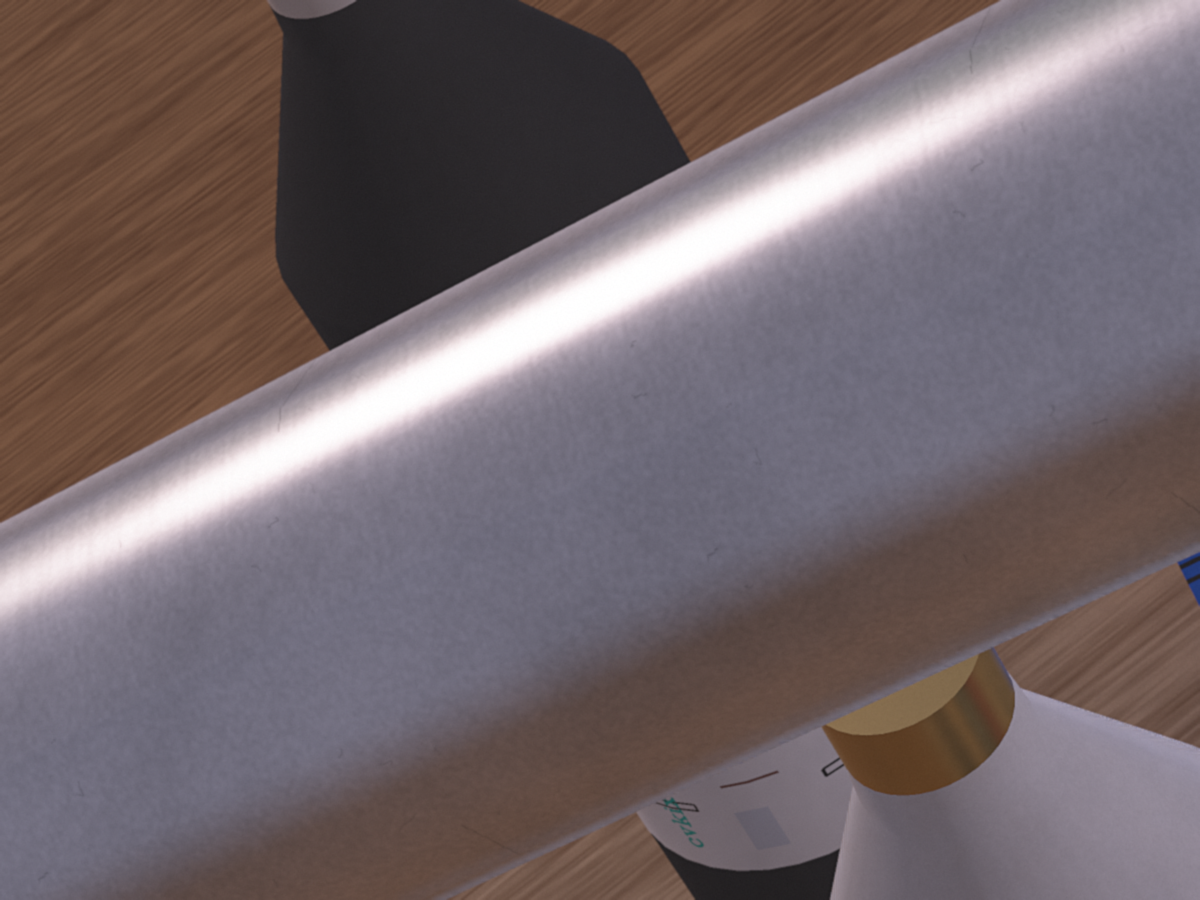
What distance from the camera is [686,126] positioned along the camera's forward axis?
2.40 m

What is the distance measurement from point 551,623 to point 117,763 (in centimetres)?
5.7

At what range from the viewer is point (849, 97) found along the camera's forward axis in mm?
506

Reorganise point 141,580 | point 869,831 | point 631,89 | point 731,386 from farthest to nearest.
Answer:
point 631,89 > point 869,831 > point 141,580 > point 731,386

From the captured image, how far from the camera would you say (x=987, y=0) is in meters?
2.37

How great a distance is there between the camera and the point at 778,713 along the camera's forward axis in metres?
0.51

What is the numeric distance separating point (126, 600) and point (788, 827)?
548mm

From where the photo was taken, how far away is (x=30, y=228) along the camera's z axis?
2.58m

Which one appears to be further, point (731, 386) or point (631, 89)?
point (631, 89)

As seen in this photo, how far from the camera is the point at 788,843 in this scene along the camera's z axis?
106.5 centimetres

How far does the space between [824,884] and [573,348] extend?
586mm

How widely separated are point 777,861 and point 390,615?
0.57 metres

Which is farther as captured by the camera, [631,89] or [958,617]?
[631,89]

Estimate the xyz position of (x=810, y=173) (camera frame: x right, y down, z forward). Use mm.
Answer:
(23, -30, 498)

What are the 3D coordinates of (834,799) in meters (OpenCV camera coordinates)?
(0.054, 0.081, 1.057)

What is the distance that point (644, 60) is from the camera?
96.41 inches

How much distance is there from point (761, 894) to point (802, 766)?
4.8cm

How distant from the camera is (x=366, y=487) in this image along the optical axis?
513 mm

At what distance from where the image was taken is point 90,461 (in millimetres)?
2417

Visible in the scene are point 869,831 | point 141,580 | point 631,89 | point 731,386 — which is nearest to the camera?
point 731,386

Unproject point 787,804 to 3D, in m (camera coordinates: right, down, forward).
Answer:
(0.043, 0.082, 1.055)

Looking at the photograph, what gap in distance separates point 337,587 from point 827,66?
188.9 cm
